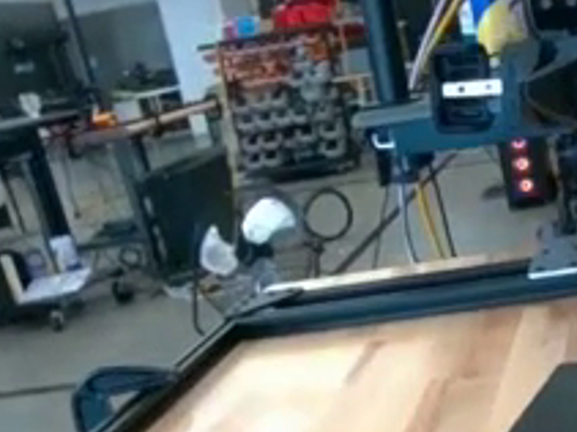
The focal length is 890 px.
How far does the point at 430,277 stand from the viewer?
774 millimetres

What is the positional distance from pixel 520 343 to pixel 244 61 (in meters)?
4.451

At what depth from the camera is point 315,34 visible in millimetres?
4888

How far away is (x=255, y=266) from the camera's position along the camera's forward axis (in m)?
4.102

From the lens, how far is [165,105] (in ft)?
16.625

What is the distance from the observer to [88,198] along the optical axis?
16.173ft

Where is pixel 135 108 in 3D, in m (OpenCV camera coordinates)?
(-0.761, -0.565, 5.077)

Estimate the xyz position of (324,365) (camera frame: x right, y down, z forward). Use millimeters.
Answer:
(28, 111, 677)

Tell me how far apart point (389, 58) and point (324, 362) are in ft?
1.738

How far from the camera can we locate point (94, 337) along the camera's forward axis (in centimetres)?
402.7

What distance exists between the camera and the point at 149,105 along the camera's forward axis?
16.019ft

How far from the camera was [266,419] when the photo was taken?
0.612 metres

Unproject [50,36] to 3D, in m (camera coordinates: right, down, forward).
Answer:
(-1.048, -0.823, 4.561)

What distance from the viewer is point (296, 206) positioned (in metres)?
4.570

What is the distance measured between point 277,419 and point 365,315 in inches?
6.41

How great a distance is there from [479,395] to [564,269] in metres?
0.196
